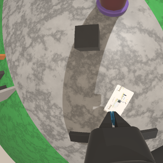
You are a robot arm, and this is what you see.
What depth would a depth sensor at the camera report for pixel (x=136, y=42)?
21.0 centimetres
distance from camera to pixel (x=22, y=142)?
158.7 centimetres
In the actual world, the card at (x=119, y=100) is how far from pixel (x=53, y=118)?
22.7 centimetres
what depth is the cube at (x=87, y=37) at
19.0 centimetres
